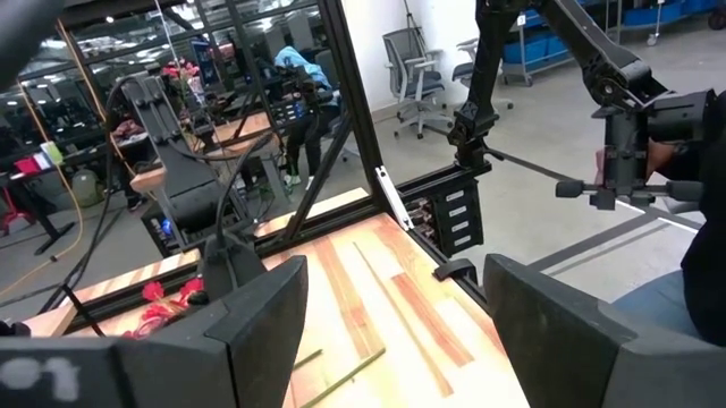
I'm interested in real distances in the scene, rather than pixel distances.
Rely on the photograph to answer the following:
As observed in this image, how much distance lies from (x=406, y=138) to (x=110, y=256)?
3018mm

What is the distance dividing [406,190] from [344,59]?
32.5 cm

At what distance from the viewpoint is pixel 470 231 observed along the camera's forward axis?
2.999 feet

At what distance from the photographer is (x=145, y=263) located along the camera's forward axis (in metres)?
2.850

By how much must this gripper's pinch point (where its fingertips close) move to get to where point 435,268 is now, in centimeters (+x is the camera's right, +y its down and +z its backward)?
(10.6, 8.2, -50.4)

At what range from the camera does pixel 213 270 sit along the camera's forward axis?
14.80 inches

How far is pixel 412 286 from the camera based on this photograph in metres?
0.586

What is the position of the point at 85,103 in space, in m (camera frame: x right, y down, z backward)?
(-2.952, -1.096, -3.833)

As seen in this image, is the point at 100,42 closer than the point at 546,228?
No

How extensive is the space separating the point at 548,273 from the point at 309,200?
4.682 ft

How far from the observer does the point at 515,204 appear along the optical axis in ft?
7.808

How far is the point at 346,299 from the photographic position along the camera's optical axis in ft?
1.956

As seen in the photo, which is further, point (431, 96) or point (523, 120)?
point (431, 96)

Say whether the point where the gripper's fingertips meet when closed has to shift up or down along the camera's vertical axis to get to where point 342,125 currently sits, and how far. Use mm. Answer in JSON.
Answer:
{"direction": "up", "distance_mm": 187}

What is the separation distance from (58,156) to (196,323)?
4.464 m

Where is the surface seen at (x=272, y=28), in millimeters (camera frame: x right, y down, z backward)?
(-951, -1837, -3756)

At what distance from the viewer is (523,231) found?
6.871ft

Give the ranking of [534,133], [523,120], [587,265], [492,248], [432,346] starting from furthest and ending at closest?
[523,120] > [534,133] > [492,248] > [587,265] > [432,346]

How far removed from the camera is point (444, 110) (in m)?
4.177

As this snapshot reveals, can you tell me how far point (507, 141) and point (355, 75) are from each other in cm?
293.8

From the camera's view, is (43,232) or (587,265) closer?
(587,265)

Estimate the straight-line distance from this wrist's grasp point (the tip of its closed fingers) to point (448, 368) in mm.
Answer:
378

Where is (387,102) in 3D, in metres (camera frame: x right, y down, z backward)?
(0.277, -1.319, -4.617)

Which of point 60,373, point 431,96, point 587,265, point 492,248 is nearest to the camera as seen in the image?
point 60,373

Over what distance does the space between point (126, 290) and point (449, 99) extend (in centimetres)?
400.0

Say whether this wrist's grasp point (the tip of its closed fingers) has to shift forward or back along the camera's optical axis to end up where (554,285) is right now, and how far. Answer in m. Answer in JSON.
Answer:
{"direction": "back", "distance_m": 0.028}

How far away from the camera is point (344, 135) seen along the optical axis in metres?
0.754
